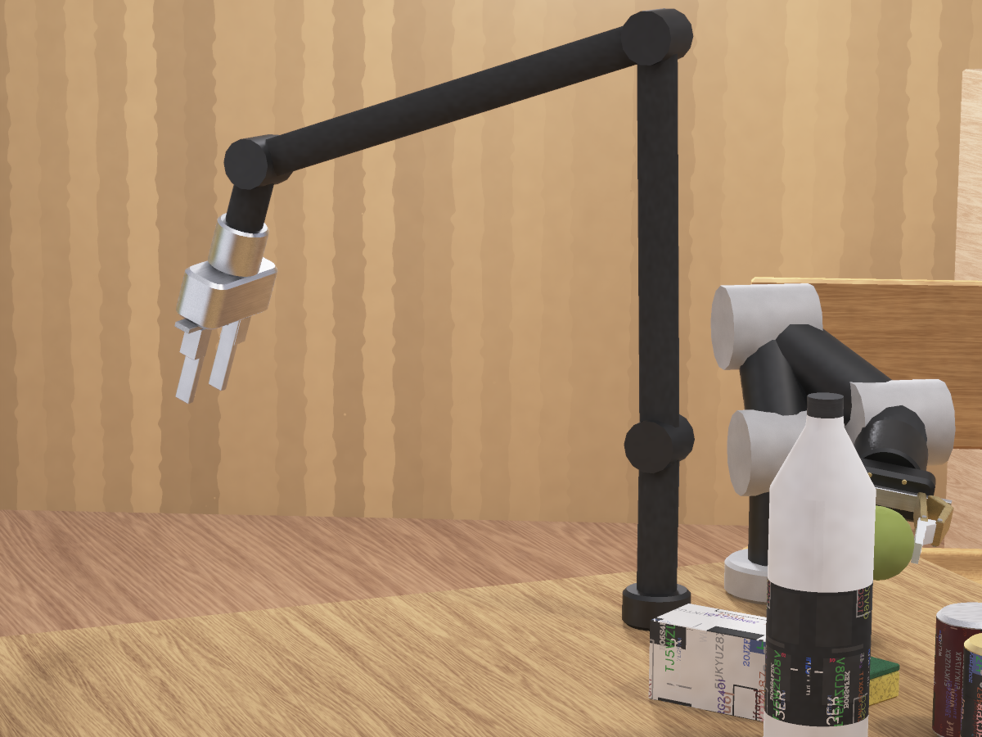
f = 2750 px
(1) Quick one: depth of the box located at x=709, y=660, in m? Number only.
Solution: 2.45
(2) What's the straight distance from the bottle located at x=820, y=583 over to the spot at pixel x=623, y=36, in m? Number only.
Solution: 0.63
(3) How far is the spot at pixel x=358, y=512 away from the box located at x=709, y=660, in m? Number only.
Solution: 3.65
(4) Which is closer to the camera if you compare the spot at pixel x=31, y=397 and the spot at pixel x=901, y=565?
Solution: spot at pixel x=901, y=565
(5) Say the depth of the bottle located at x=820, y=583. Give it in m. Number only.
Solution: 2.27
